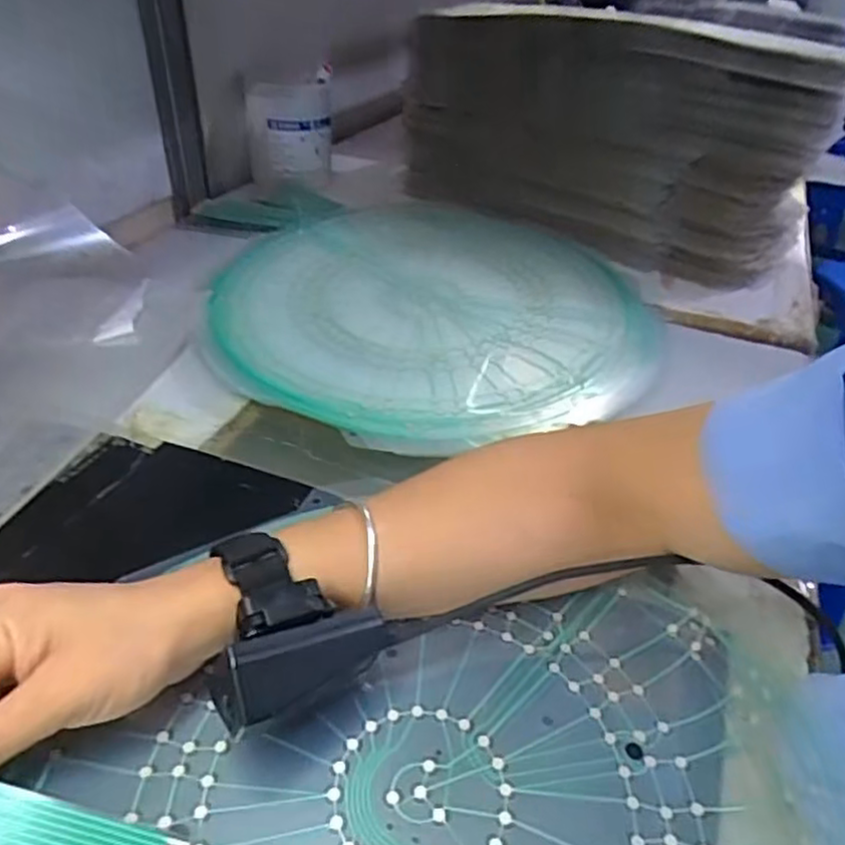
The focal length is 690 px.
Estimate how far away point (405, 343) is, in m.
0.59
